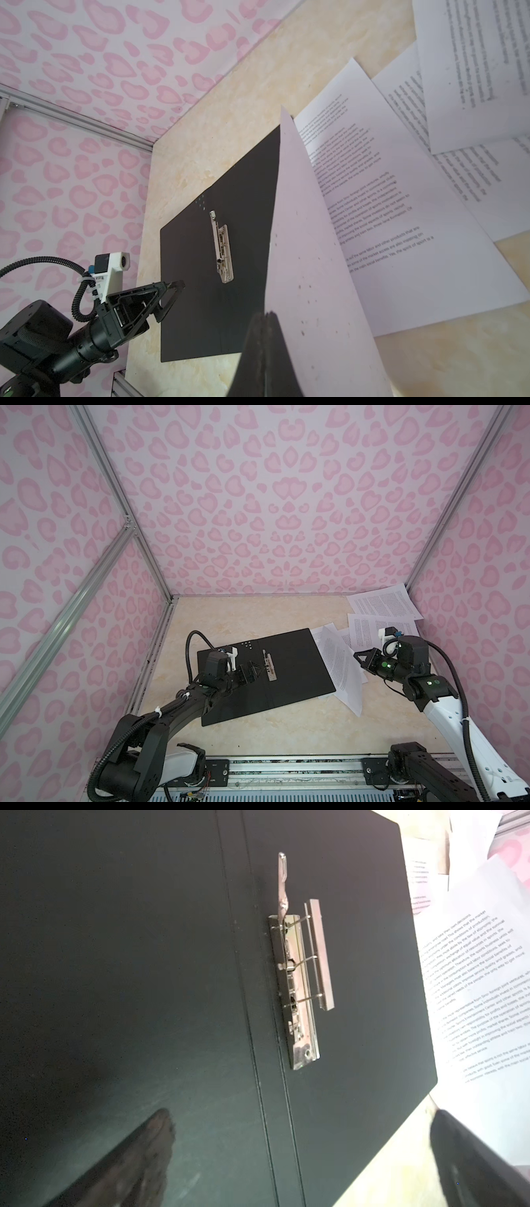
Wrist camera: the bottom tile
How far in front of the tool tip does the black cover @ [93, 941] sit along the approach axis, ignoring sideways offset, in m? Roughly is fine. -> 0.04 m
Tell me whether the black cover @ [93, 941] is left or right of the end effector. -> left
